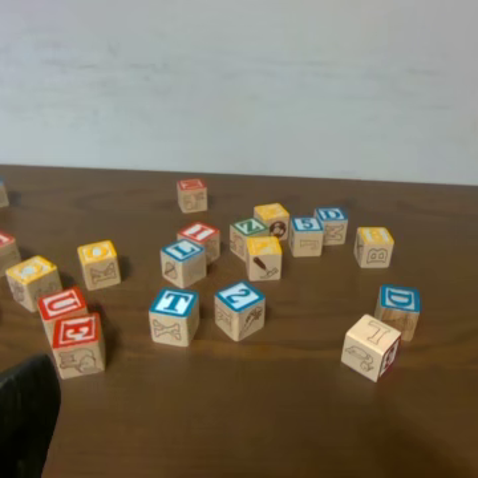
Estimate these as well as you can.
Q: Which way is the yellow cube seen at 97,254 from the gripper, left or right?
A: left
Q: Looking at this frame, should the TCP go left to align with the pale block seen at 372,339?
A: no
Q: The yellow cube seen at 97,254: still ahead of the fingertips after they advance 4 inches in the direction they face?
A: yes
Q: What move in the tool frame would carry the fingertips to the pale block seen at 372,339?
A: 2.8 inches right / 4.8 inches down / 7.0 inches forward
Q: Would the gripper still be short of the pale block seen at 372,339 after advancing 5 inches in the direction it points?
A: yes
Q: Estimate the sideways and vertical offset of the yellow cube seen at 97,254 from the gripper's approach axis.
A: 6.1 inches left / 3.9 inches down
